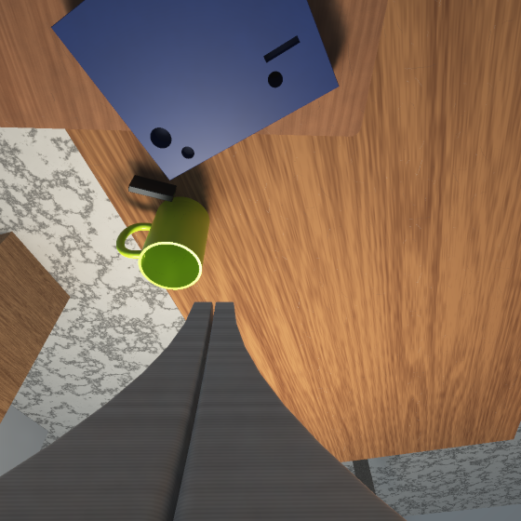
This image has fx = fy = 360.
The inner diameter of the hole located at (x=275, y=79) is 1.5 cm.
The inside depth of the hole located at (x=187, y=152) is 1.2 cm.
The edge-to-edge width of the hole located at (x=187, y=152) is 1.4 cm.
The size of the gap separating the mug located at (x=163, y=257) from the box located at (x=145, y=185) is 0.9 cm.
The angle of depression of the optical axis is 51°.
